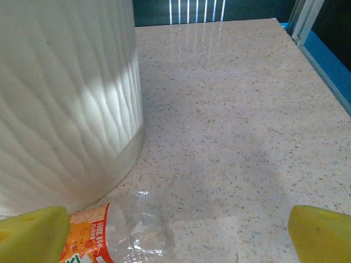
what is distance between the orange label at (88,237) and the spot at pixel (248,81)
Use a full sentence.
From the orange label at (88,237) to the spot at pixel (248,81) it is 12.2 inches.
Let me know the depth of the orange label at (88,237). Use a full sentence.
The z-distance from the camera to the orange label at (88,237) is 6.7 inches.
How much distance lies between the spot at pixel (38,236) and the spot at pixel (221,245), point to point? Use a full sentence.
A string stretched from the spot at pixel (38,236) to the spot at pixel (221,245) would measure 7.2 inches.
Looking at this photo, what's the depth of the spot at pixel (206,203)? Use a full sentence.
Relative to the camera, the spot at pixel (206,203) sits at a depth of 9.5 inches.
